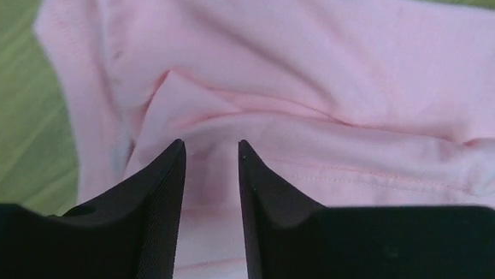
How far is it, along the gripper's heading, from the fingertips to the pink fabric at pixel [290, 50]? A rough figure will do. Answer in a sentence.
Along the tool axis, the pink fabric at pixel [290, 50] sits beyond the tool tip by 5 cm.
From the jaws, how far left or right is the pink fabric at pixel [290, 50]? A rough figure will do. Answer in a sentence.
The sideways correction needed to align the end effector with the pink fabric at pixel [290, 50] is 4 cm to the right.
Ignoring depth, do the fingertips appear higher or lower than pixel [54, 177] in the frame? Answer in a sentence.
The fingertips are higher in the frame.
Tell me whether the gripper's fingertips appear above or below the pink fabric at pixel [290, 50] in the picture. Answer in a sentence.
In the picture, the gripper's fingertips are below the pink fabric at pixel [290, 50].
